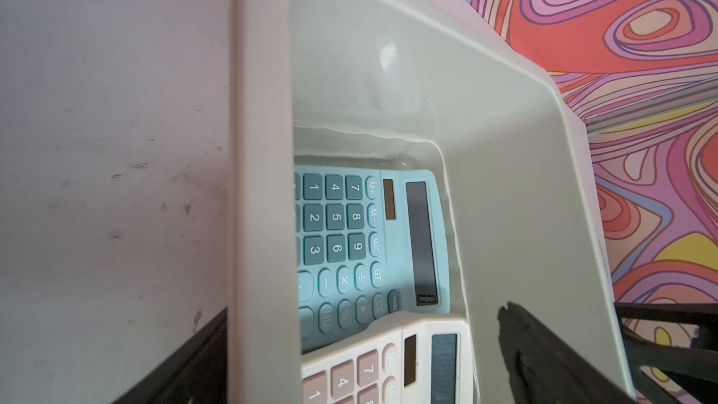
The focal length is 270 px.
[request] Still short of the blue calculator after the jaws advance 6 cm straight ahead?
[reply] yes
